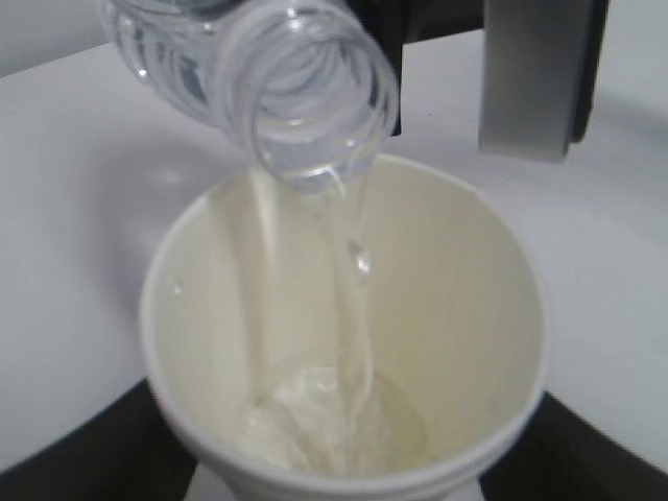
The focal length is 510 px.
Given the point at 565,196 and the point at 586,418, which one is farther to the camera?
the point at 565,196

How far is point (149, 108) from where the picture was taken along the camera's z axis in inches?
13.33

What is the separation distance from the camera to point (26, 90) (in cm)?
35.1

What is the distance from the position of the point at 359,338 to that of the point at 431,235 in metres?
0.045

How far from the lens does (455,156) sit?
1.012 feet

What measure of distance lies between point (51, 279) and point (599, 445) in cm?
22.1

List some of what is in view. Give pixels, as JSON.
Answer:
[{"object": "cup", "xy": [344, 344]}]

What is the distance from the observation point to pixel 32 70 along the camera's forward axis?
1.218 feet

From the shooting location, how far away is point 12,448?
0.557 ft

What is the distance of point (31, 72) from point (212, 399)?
0.351 meters

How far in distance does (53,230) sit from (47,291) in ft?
0.134

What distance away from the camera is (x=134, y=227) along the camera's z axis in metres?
0.253

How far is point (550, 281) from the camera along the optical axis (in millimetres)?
235

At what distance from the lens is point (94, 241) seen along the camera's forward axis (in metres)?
0.245

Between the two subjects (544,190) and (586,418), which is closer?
(586,418)

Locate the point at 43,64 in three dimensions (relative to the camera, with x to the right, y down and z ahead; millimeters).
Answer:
(-218, -127, 389)

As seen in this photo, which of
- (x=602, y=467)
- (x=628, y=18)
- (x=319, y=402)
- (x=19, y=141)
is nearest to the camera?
(x=602, y=467)

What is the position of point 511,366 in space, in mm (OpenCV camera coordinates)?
(34, 25, 98)
